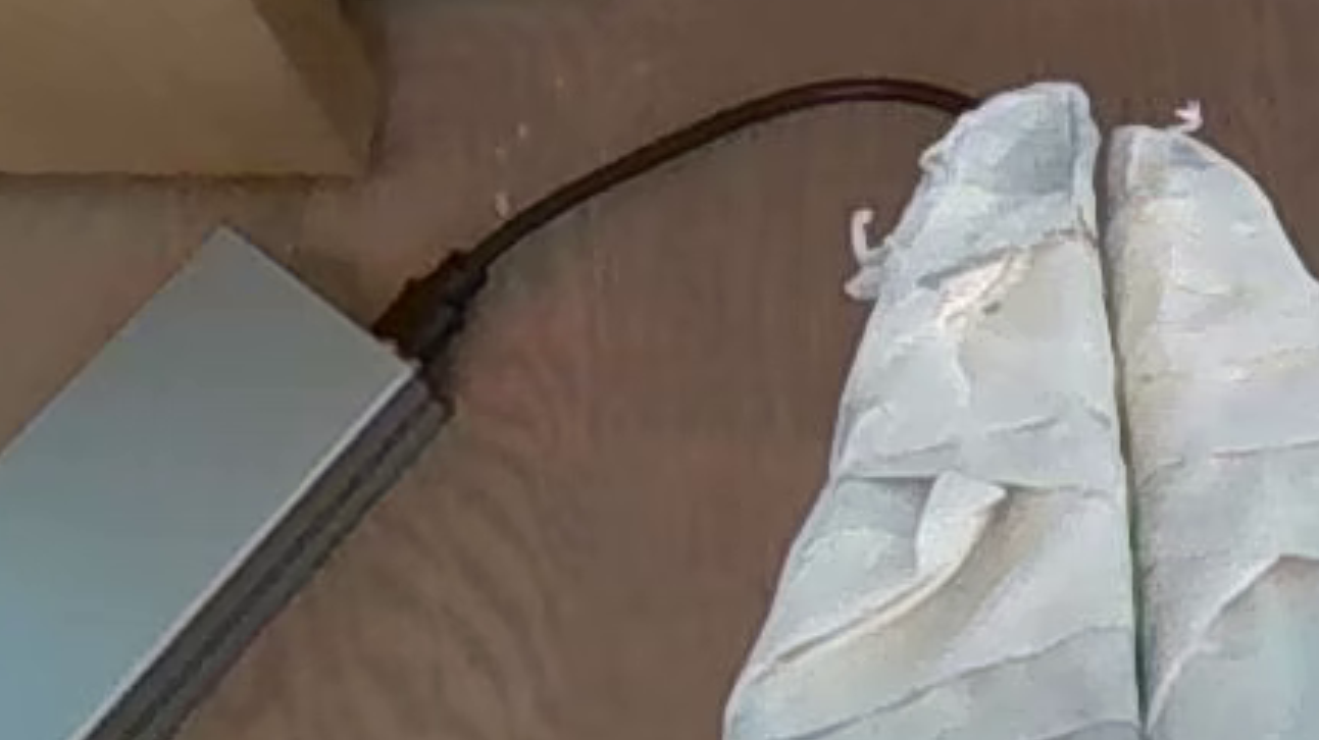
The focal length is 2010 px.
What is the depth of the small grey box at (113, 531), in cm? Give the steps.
True span ≈ 11.0 cm
Endpoints: (15, 437), (238, 651)
Span in pixels = √((238 - 15)² + (651 - 437)²) = 309 px
Distance = focal length × true span / span in pixels = 2010 × 11.0 / 309 = 71.6 cm
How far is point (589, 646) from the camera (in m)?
0.721
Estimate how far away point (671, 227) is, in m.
0.794
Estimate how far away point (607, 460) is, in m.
0.751
